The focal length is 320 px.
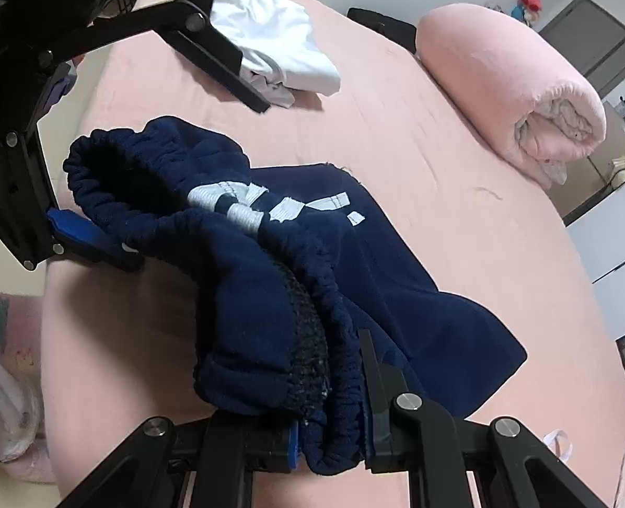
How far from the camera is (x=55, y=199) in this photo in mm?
153

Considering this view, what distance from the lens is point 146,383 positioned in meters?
0.147

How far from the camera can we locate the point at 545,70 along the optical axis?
61.1 centimetres

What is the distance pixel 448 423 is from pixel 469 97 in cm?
98.3

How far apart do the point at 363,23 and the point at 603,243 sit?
1.994 m

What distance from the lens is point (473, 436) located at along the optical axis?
6.6 centimetres

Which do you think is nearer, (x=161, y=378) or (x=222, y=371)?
(x=222, y=371)

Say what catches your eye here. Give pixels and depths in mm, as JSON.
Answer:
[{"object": "crumpled white garment", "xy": [277, 33], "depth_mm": 326}, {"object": "rolled pink blanket", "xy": [507, 85], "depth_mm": 669}, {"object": "pink bed", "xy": [439, 153], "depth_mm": 542}]

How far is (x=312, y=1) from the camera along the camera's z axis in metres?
0.746

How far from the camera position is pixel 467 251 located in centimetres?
40.2

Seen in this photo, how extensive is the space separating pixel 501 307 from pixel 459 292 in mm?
99

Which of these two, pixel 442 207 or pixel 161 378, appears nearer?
pixel 161 378

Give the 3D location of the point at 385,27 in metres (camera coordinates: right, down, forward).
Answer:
(0.447, -1.461, 1.699)

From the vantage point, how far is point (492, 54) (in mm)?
695

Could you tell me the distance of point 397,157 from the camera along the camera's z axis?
0.435 metres

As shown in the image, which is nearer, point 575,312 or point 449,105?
point 575,312

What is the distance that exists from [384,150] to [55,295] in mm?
405

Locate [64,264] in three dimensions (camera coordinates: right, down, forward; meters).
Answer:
(-0.147, 0.006, 0.151)
